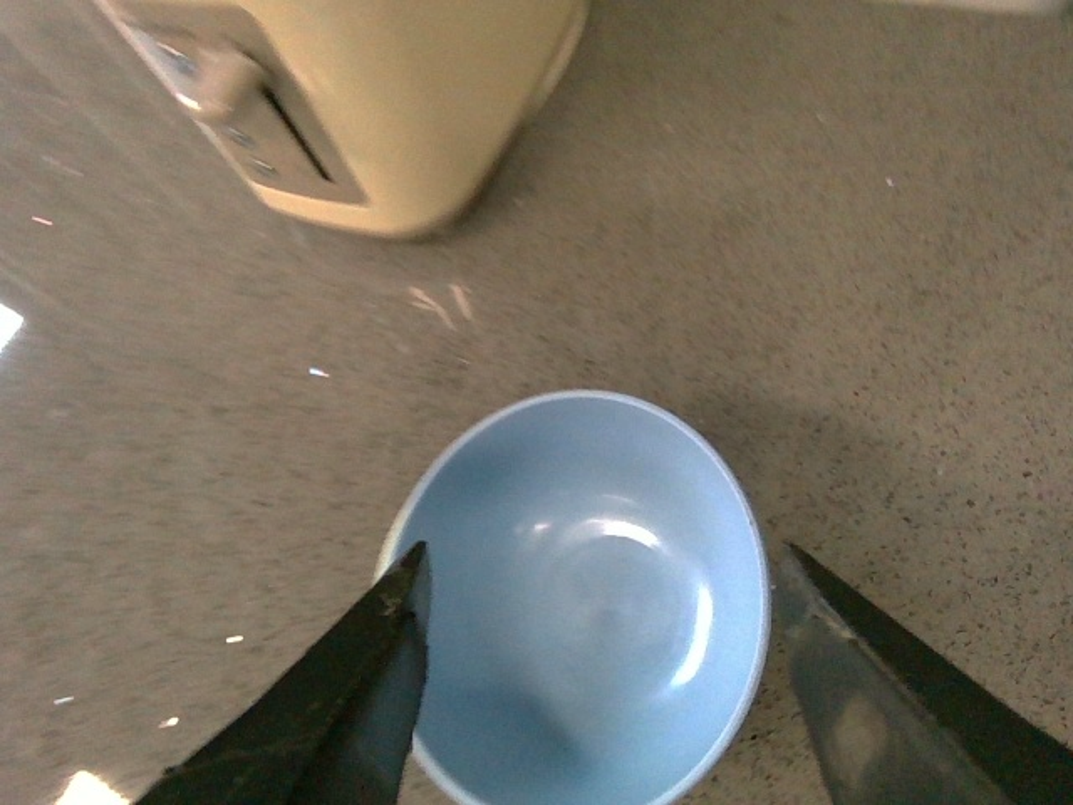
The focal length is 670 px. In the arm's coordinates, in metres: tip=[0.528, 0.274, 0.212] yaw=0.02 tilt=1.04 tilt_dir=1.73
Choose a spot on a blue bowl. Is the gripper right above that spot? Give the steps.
Blue bowl: at (597, 628)
Going straight down, the gripper lands at: (656, 684)
Gap right in the picture ≈ -0.022 m
Gap up in the picture ≈ 0.021 m
Picture right, in the arm's axes = (cos(yaw), sin(yaw)) = (cos(0.02), sin(0.02)) = (1.000, 0.020)
Picture up, in the arm's axes = (-sin(yaw), cos(yaw)) = (-0.020, 1.000)
Move = gap right * picture right + gap up * picture up = -0.022 * (1.000, 0.020) + 0.021 * (-0.020, 1.000) = (-0.022, 0.021) m
New position = tip + move = (0.528, 0.274) + (-0.022, 0.021) = (0.506, 0.295) m
Distance to move = sqrt((-0.022)^2 + 0.021^2) = 0.030 m
Lined up (within 0.02 m)? 0.030 >= 0.02, so no
